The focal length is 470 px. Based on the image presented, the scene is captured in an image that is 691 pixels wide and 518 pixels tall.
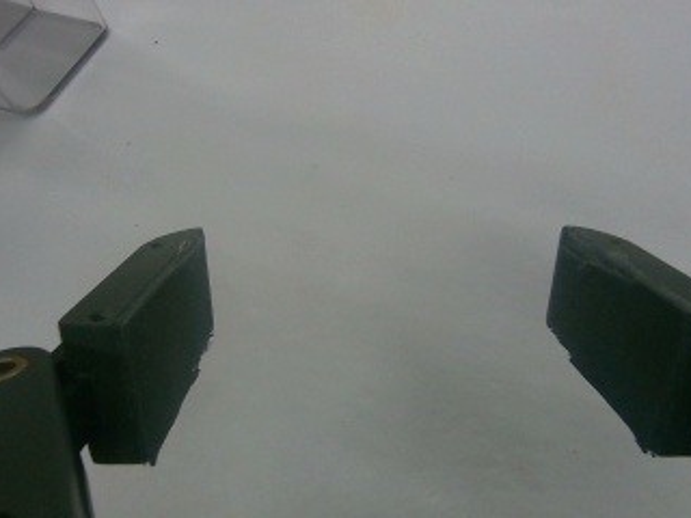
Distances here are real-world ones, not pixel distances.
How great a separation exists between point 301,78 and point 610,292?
0.509 ft

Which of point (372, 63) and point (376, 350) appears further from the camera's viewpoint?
point (372, 63)

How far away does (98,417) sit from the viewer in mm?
69

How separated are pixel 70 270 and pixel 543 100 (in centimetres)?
18.5

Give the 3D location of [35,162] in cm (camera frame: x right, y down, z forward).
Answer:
(-11.8, -3.7, 17.8)

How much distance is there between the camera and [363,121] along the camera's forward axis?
182 mm

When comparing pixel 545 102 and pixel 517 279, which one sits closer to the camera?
pixel 517 279

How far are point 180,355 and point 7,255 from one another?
4.59 inches

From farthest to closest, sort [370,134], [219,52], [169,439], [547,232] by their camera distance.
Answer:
[219,52] > [370,134] > [547,232] > [169,439]

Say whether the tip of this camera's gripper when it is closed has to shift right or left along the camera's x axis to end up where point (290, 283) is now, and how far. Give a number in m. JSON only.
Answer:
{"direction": "left", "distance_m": 0.027}

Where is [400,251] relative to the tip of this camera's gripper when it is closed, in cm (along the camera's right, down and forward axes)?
(0.9, -0.9, 4.4)

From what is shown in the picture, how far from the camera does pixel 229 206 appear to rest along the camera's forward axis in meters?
0.166

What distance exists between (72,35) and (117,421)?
20.8cm

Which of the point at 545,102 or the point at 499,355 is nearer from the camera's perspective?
the point at 499,355

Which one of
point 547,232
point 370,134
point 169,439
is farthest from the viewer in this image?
point 370,134

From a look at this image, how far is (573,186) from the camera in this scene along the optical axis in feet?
0.541

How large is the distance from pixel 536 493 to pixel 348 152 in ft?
0.409

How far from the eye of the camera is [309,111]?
7.30 inches

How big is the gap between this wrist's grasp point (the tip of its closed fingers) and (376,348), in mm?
35

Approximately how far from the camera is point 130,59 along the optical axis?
203 mm

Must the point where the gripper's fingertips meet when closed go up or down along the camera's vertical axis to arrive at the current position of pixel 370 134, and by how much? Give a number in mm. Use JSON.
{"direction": "up", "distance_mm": 54}

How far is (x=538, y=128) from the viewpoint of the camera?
17.8cm

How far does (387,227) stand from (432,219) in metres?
0.016

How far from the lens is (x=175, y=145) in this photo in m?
0.180

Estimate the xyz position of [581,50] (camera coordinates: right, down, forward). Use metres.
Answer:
(0.100, -0.088, 0.196)

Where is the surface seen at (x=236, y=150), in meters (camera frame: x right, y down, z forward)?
(-0.041, -0.041, 0.178)

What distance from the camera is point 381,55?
0.199 m
